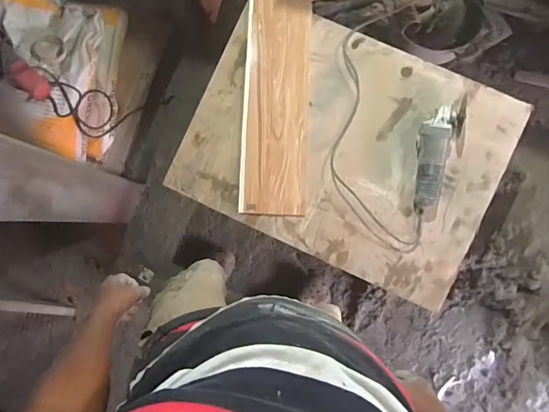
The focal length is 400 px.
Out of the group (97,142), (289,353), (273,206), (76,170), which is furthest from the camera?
(97,142)

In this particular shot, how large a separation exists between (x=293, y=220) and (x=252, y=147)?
0.738 ft

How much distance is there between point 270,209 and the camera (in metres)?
1.08

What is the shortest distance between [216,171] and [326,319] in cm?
68.3

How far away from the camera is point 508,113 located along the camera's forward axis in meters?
1.13

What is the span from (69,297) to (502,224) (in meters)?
1.58

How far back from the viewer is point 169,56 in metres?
1.42

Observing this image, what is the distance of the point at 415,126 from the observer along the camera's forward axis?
112.0cm

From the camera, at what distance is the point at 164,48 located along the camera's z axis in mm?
1420

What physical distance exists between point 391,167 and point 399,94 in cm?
19.9

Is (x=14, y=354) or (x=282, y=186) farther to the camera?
(x=14, y=354)

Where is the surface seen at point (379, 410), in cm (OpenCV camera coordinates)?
(8.6, 17.1, 34.8)

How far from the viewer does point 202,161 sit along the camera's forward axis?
1.09 m

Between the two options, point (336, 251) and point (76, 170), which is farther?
point (336, 251)

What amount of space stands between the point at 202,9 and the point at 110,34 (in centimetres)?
32.9

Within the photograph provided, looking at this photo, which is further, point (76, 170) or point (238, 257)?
point (238, 257)

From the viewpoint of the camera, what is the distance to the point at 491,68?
1552 millimetres

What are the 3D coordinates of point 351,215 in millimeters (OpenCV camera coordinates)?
(199, 26, 1098)

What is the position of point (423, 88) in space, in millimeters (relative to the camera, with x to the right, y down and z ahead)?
(387, -311, 1122)

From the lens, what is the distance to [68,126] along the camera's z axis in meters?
1.24

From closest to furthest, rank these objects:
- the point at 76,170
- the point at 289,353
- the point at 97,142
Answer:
1. the point at 289,353
2. the point at 76,170
3. the point at 97,142

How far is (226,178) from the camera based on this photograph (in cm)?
109.0

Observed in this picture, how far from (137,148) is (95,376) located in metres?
1.15
